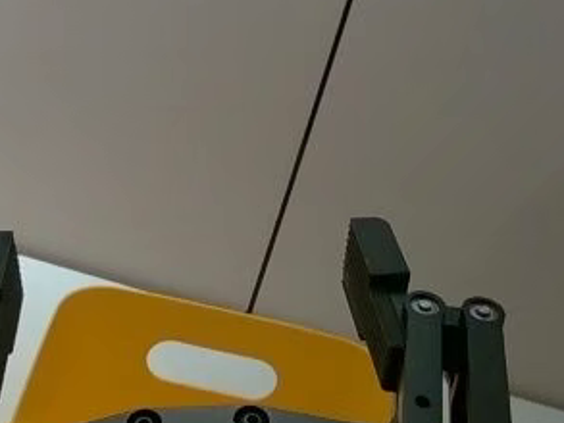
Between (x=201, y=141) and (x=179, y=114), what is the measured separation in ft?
0.09

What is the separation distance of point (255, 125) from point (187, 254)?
0.14m

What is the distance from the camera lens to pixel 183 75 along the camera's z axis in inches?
22.16

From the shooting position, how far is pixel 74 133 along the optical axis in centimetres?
59.3

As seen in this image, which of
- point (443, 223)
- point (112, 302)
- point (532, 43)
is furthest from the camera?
point (443, 223)

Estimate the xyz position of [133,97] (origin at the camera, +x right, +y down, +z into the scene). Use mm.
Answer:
(-114, -89, 574)

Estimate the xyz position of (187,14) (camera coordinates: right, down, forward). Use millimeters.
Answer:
(-68, -143, 539)

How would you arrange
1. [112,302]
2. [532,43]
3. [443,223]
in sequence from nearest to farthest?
[112,302] → [532,43] → [443,223]

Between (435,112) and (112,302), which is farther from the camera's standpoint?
(435,112)

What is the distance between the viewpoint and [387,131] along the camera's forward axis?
0.57 metres

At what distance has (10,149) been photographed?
1.979 ft

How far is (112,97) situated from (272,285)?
0.21m

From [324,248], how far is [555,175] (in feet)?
0.58

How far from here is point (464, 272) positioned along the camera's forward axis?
2.058 ft

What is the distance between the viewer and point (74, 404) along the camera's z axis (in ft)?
1.58

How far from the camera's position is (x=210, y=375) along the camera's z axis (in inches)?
23.44

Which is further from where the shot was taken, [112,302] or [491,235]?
[491,235]

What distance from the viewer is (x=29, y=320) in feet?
1.89

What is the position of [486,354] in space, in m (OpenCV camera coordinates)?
(0.039, 0.028, 0.159)

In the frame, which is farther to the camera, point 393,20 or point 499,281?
point 499,281

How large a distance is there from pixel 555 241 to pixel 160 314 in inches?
12.15

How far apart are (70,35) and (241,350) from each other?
0.27m

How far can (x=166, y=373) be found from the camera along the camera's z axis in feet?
1.90
